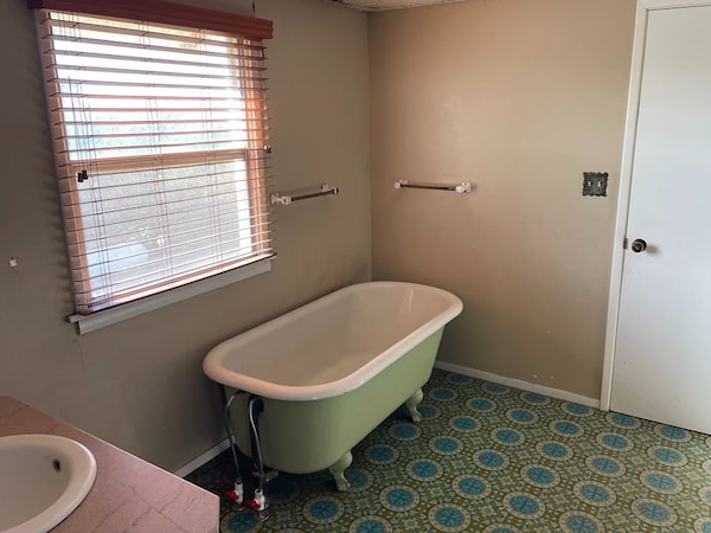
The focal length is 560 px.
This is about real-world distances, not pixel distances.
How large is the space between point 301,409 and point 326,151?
5.12 ft

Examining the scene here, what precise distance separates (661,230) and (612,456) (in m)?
1.10

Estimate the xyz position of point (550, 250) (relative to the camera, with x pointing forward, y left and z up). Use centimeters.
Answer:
(304, -105, 9)

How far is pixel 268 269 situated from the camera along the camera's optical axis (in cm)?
287

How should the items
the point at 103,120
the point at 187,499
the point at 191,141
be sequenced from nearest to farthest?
the point at 187,499 → the point at 103,120 → the point at 191,141

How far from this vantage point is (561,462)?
262 cm

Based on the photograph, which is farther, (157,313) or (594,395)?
(594,395)

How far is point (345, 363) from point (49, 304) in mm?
1679

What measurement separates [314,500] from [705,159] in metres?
2.30

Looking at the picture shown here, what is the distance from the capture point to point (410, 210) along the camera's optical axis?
11.4ft

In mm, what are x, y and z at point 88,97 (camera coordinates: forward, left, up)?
(1950, 916, 579)

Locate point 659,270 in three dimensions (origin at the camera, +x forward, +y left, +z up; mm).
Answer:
(2738, -1486, -20)

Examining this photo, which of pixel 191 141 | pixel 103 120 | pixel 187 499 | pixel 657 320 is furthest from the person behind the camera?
pixel 657 320

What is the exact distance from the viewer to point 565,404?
314 centimetres

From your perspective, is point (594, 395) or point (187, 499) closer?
point (187, 499)

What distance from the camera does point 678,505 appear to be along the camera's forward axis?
2.32 meters

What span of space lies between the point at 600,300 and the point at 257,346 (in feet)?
5.83

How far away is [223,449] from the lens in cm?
273

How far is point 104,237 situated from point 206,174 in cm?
56

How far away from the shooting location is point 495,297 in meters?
3.28

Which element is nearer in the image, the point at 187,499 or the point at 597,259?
the point at 187,499

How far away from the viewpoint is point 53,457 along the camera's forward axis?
145cm

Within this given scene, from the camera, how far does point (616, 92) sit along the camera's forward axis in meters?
2.69
